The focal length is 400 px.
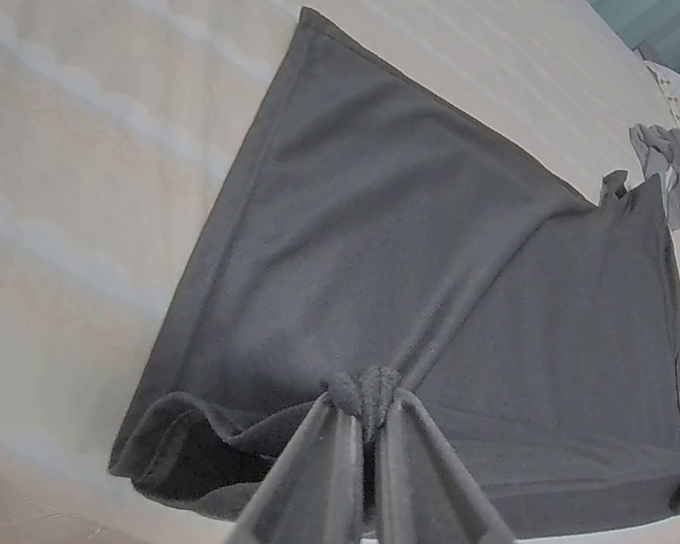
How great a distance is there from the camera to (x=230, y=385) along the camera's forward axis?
6.72 inches

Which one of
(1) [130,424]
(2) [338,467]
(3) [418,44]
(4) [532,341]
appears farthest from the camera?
(3) [418,44]

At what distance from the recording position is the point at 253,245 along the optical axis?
0.193m

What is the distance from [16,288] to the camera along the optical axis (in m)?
0.138

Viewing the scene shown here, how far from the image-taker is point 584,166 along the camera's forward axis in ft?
1.416

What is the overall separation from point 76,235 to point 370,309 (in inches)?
5.69

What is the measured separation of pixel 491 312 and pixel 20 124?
0.944 ft

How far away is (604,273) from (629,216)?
14.0 centimetres

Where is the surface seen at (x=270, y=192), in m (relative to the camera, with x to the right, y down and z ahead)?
(-0.037, -0.041, 0.205)

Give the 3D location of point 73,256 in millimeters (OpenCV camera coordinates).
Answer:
(-113, -3, 153)

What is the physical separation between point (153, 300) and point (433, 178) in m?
0.191

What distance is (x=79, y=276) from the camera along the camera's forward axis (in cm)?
15.3

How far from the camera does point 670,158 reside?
0.562 m

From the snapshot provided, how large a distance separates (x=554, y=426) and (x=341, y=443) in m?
0.250

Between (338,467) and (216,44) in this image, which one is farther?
(216,44)

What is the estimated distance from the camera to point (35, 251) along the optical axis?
14.5cm

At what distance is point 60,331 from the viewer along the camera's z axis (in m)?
0.144

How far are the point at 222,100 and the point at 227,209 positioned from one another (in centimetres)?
7.0

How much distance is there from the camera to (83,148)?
164 mm

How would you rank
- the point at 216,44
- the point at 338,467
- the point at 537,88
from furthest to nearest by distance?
the point at 537,88
the point at 216,44
the point at 338,467

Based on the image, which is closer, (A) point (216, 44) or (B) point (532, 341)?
(A) point (216, 44)

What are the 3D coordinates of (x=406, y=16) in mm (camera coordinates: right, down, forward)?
(64, -248, 334)

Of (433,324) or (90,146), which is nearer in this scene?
(90,146)
